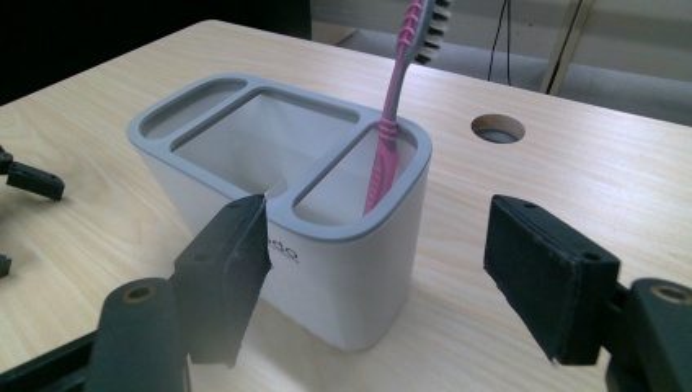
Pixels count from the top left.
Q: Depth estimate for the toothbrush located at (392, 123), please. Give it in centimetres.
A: 16 centimetres
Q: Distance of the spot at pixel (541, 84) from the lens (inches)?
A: 55 inches
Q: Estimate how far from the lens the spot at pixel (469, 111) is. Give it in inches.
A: 14 inches
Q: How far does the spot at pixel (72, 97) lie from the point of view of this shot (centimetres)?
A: 47 centimetres
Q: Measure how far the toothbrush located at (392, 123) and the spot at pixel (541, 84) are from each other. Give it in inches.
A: 59 inches
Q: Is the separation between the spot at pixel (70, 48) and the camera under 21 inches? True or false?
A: False
